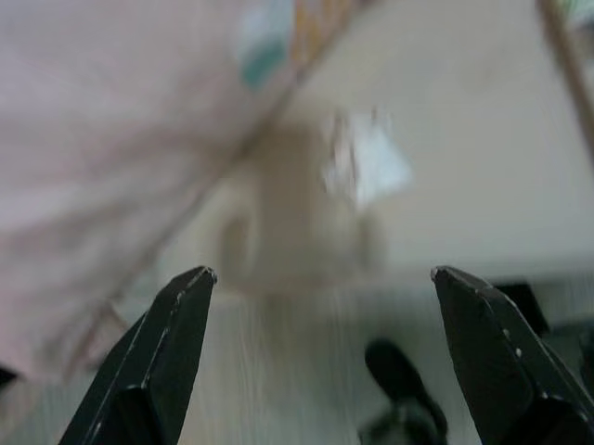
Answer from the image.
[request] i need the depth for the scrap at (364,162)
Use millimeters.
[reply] Approx. 235 mm.
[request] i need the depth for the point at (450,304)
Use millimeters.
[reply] Approx. 101 mm.
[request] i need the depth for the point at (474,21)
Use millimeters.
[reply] Approx. 226 mm.
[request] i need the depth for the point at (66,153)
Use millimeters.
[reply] Approx. 145 mm.
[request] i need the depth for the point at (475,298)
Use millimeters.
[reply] Approx. 88 mm.
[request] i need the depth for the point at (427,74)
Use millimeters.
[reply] Approx. 230 mm.
